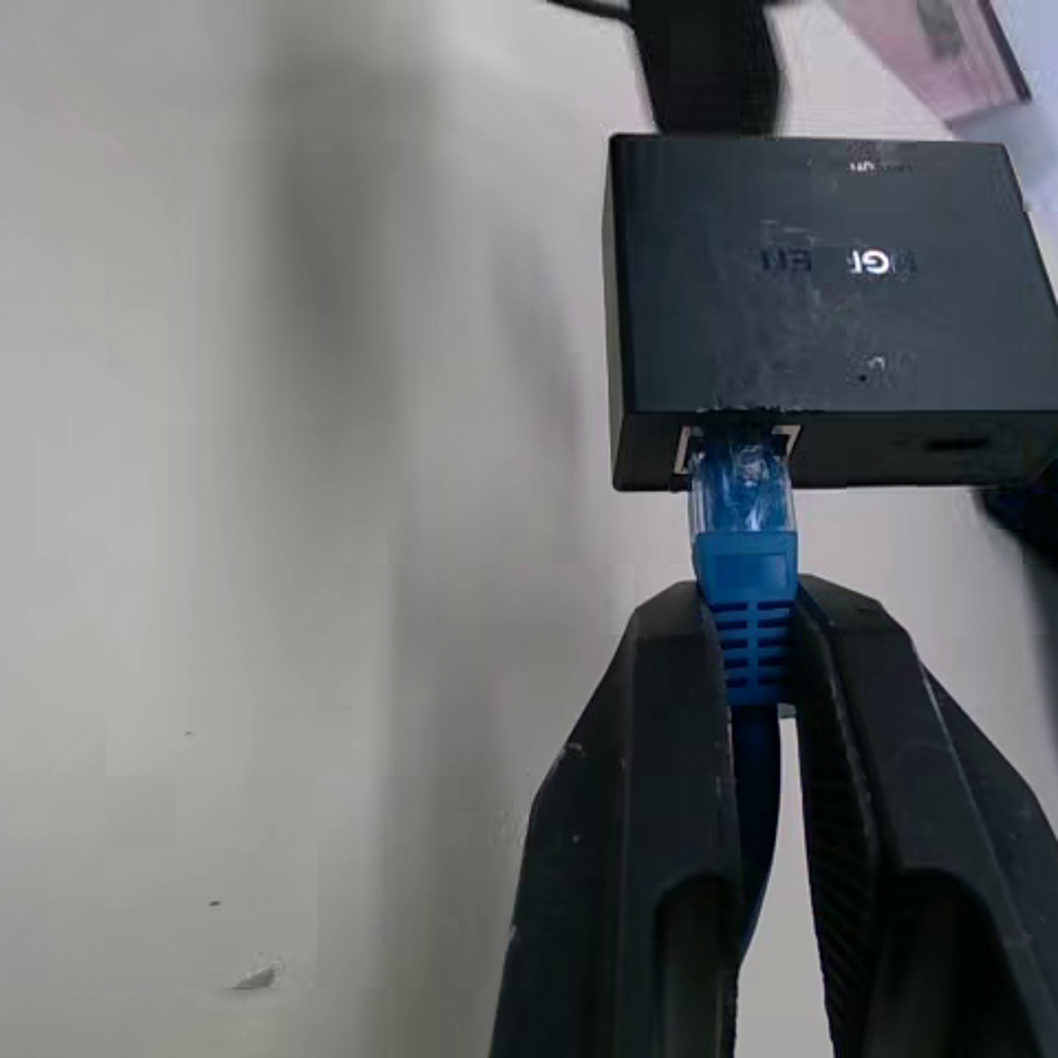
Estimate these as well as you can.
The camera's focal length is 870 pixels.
From the image, the width of the small black box @ (834, 292) is estimated at 53 millimetres.
The small black box @ (834, 292) appears at a camera distance of 100 millimetres.
